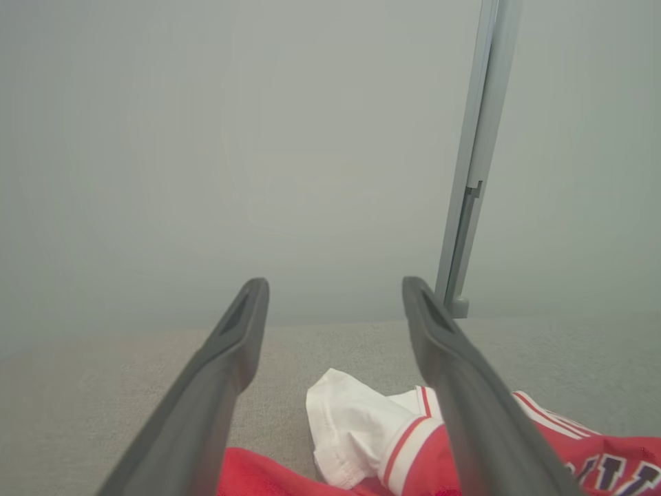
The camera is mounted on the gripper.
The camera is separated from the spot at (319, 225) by 64.8 cm.
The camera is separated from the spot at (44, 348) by 38.8 cm.
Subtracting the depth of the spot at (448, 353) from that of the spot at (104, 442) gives 17.8 cm.
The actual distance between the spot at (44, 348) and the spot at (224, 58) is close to 47.0 cm.
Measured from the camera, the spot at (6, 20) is 47.1 cm away.
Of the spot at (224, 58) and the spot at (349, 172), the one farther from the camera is the spot at (349, 172).
